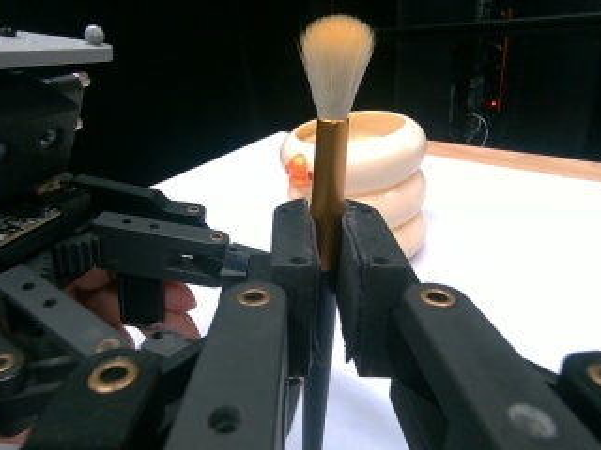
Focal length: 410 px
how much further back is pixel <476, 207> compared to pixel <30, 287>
approx. 0.249 metres
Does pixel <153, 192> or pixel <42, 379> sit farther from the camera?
pixel <153, 192>
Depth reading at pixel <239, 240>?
approx. 0.363 metres
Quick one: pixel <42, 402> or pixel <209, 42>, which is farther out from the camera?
pixel <209, 42>
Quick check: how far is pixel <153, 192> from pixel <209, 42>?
approx. 1.129 metres
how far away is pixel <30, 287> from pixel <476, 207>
approx. 0.340 metres
